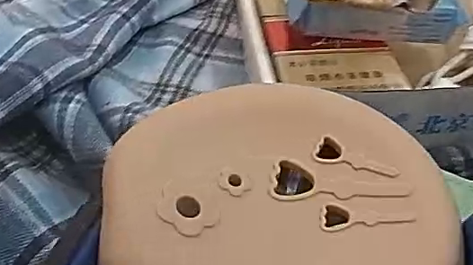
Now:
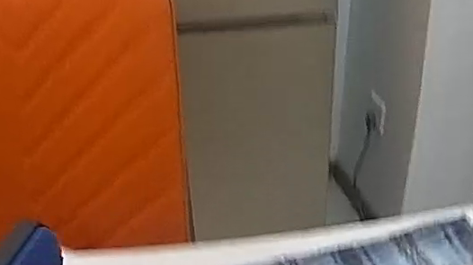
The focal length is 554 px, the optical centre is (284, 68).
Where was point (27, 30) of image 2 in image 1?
out of view
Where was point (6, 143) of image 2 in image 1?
out of view
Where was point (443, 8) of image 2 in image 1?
out of view
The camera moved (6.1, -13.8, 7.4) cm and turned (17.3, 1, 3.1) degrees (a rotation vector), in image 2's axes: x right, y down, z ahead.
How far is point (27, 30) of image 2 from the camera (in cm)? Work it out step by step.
Match in image 1: out of view, so can't triangulate
Depth: about 53.6 cm
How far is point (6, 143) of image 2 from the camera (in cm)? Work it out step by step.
Match in image 1: out of view, so can't triangulate
Depth: about 55.1 cm
